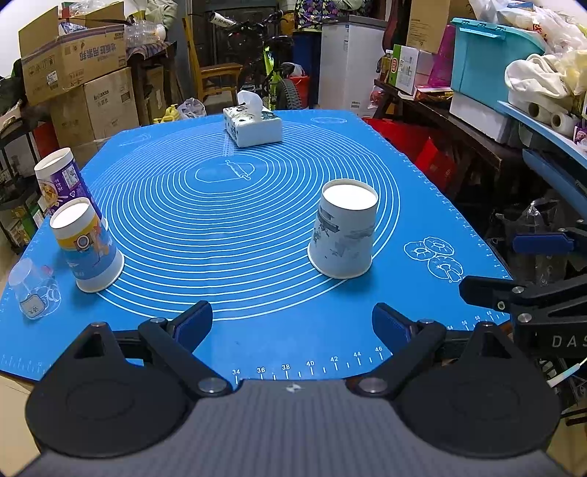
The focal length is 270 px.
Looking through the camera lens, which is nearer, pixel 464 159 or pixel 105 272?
pixel 105 272

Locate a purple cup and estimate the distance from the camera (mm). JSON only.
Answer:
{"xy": [62, 180], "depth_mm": 224}

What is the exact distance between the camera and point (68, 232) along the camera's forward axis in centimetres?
19.2

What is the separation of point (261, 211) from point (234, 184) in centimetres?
8.2

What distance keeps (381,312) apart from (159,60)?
6.353 feet

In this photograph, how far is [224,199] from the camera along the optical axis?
1.200 feet

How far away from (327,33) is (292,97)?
1166mm

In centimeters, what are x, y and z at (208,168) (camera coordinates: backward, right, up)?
(-43.0, -14.2, 11.9)

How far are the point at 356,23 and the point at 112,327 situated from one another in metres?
1.644

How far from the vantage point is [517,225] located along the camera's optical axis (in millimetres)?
491

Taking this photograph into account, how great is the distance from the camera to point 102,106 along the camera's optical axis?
0.831 m

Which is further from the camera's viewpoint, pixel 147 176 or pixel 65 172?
pixel 147 176

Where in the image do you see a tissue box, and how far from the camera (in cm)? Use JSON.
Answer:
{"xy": [252, 125], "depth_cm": 46.9}

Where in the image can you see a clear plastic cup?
(34, 290)

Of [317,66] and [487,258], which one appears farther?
[317,66]

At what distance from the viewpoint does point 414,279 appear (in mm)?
265

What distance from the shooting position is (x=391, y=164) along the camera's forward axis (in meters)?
0.461

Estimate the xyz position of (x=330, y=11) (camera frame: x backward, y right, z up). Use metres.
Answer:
(-1.543, 0.274, 1.749)

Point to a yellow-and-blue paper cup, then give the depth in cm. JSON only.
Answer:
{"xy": [86, 246], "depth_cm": 21.1}

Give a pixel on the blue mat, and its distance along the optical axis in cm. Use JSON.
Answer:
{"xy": [238, 206], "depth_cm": 35.3}

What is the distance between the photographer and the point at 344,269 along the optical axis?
25.9 cm

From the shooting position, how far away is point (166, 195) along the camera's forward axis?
0.375 m
